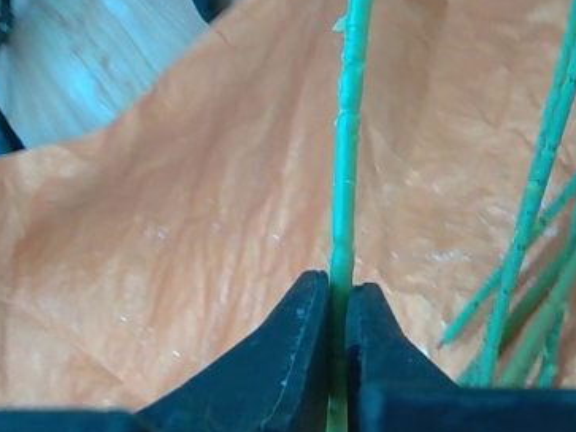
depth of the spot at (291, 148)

34.0 centimetres

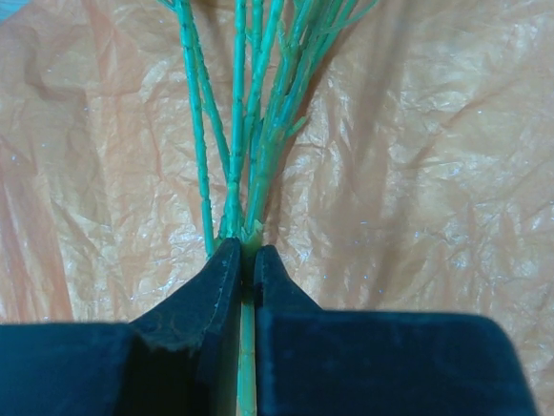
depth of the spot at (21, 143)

23.0 centimetres

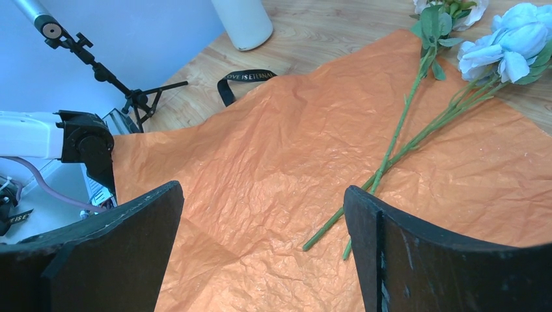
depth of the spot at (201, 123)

50.9 centimetres

